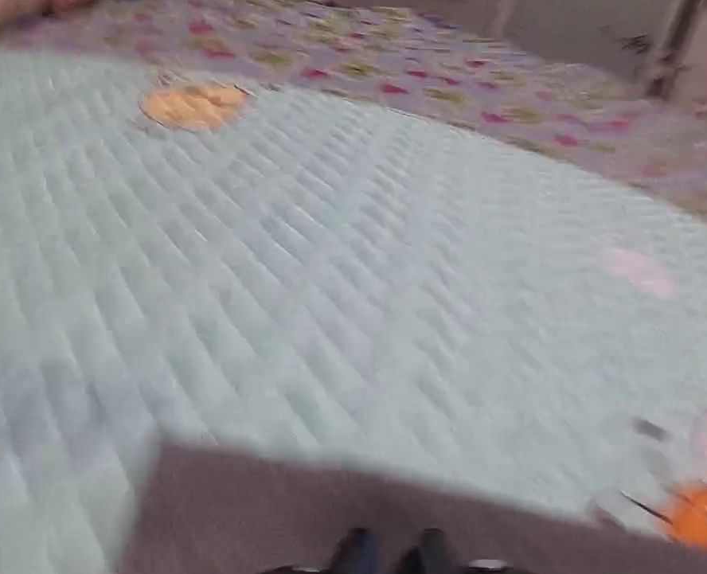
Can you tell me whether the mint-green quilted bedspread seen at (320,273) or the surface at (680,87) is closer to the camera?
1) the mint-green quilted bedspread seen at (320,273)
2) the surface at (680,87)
1) the mint-green quilted bedspread seen at (320,273)
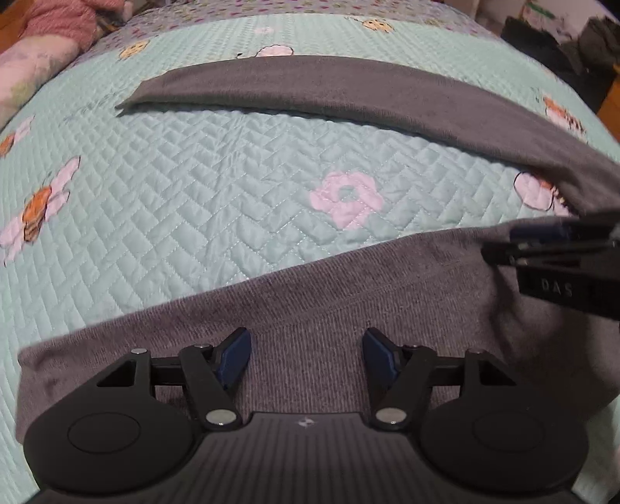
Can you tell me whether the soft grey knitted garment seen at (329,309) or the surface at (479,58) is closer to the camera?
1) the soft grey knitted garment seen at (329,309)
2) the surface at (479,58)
1) the soft grey knitted garment seen at (329,309)
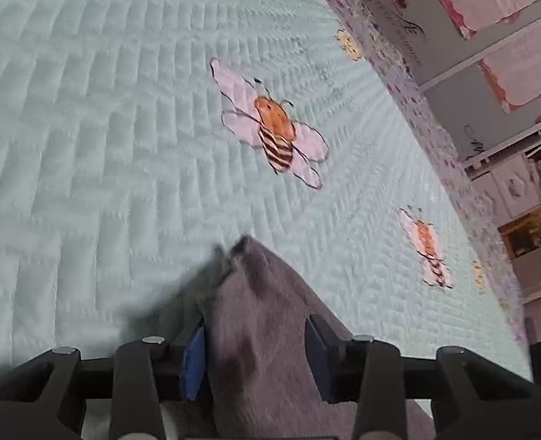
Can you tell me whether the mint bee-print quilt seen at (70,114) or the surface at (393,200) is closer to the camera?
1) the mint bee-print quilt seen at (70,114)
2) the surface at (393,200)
1) the mint bee-print quilt seen at (70,114)
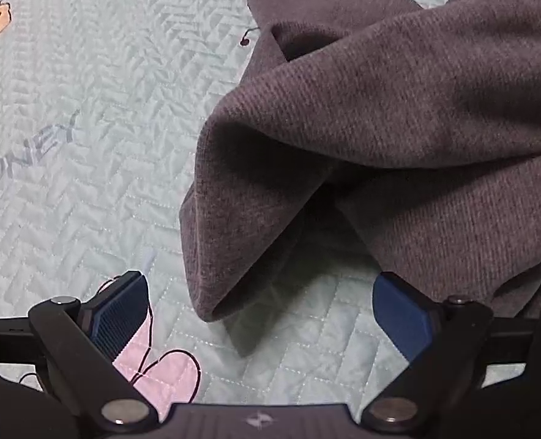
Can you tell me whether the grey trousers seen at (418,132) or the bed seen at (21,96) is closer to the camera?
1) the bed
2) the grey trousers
2) the grey trousers
